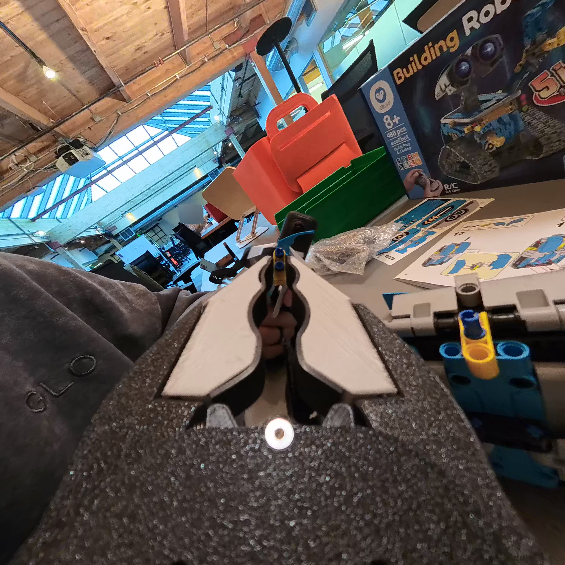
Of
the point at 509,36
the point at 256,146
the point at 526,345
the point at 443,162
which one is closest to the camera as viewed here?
the point at 526,345

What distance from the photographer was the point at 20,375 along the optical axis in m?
0.23

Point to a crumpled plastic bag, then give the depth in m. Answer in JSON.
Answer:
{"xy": [342, 247], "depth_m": 0.366}

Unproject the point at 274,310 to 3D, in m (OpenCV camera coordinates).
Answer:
(-0.007, 0.025, 0.218)

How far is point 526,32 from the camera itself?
230mm

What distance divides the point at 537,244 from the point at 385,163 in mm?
342

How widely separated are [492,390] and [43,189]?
6.51 meters

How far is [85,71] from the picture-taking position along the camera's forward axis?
3.38 meters

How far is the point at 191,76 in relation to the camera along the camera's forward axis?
423.2 cm

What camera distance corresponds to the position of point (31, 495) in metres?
0.19

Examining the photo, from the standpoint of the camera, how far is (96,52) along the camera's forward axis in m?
2.99

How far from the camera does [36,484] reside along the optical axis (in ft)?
0.65

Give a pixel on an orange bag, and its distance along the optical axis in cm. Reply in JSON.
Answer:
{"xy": [305, 153], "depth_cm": 64.0}

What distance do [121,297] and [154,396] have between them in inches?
14.32

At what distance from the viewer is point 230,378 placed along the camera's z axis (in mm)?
67

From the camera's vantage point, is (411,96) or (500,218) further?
(411,96)

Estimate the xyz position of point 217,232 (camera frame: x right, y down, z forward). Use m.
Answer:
(-0.848, -0.655, 3.111)

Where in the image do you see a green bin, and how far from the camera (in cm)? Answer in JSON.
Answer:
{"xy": [351, 195], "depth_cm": 47.5}

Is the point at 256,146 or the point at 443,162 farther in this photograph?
the point at 256,146

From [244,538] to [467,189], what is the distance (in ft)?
1.63

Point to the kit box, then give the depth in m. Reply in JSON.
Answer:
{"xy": [473, 107], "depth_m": 0.302}
